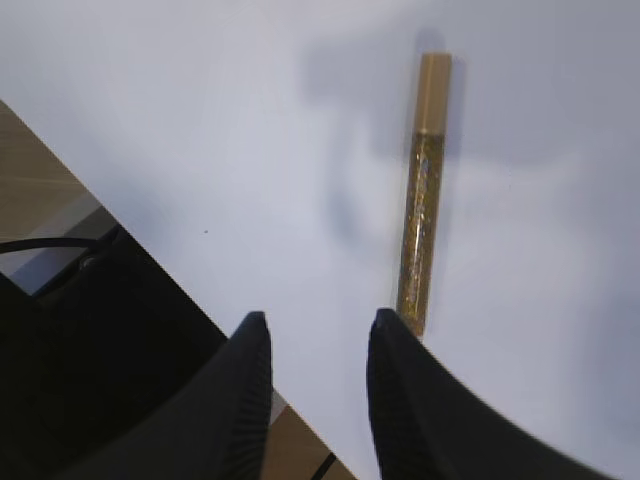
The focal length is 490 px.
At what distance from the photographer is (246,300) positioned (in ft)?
0.86

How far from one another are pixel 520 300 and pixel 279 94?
15.0cm

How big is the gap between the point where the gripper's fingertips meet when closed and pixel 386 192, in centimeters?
12.3

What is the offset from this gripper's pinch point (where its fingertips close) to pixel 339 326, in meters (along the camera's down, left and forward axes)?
(0.030, -0.010, 0.134)

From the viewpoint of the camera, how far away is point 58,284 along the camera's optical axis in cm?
56.6

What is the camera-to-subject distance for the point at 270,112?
0.772ft

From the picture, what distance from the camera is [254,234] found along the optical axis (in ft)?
0.83

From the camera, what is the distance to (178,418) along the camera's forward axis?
0.07 meters

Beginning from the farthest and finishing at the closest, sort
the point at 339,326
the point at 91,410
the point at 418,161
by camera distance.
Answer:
the point at 91,410
the point at 339,326
the point at 418,161

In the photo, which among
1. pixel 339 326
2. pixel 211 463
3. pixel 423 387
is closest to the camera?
pixel 211 463

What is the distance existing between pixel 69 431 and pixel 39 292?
0.22 m

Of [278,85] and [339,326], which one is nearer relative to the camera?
[278,85]

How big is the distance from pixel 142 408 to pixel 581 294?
35.5 cm

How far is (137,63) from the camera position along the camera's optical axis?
0.795ft

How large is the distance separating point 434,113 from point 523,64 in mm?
42

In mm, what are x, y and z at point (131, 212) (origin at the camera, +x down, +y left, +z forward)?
(-4, 102, 263)

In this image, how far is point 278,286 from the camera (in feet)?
0.84

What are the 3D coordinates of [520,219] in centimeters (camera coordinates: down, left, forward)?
(0.0, -9.0, 22.5)

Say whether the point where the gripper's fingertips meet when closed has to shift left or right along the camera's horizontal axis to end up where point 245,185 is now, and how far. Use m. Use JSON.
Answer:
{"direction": "left", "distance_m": 0.037}

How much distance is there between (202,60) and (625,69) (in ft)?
0.60

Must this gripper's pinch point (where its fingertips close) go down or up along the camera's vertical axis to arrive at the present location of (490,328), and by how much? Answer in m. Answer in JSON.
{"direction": "down", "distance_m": 0.027}

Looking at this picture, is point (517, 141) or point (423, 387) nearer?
point (423, 387)

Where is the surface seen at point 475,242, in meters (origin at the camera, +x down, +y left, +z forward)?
(0.010, -0.072, 0.231)

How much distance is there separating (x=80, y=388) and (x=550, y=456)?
43.2cm

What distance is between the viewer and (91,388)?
0.42 metres

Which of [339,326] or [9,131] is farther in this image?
[9,131]

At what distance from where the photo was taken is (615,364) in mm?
233
